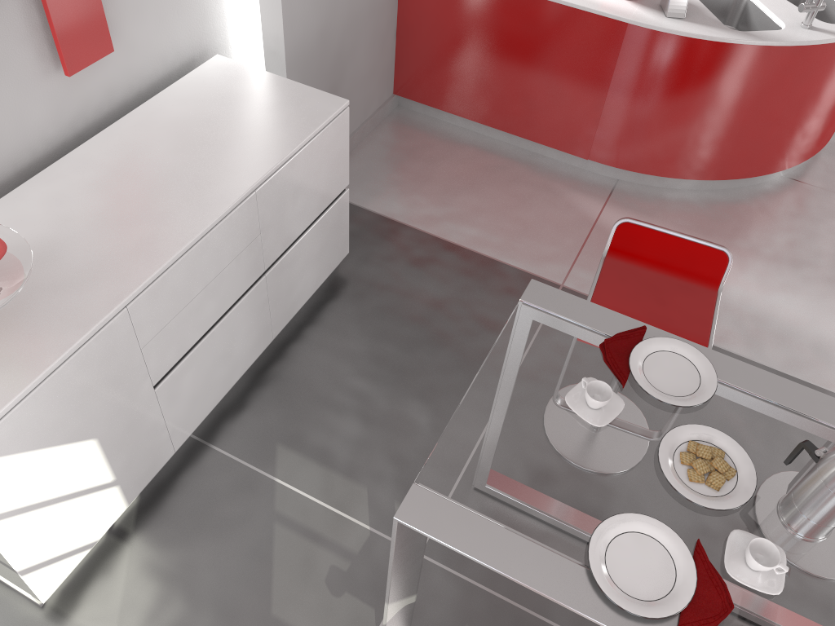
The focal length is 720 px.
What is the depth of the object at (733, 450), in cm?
159.9
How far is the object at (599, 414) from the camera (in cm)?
169.6
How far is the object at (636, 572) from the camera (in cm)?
143.6
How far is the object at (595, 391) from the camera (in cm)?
168.0
